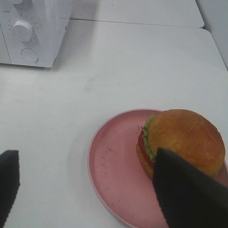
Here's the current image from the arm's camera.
* **forward reach from the gripper tips to the round pink plate @ [115, 166]:** 8.7 inches
* **left/right shift for the burger @ [184, 139]:** Right 5.1 inches
* **hand move to the microwave @ [6, 28]:** Left 5.8 inches, up 1.8 inches and forward 15.4 inches
* **left or right from the gripper to the round pink plate @ [115, 166]:** Right
* **the burger @ [184, 139] approach depth from the fingertips:** 6.5 inches
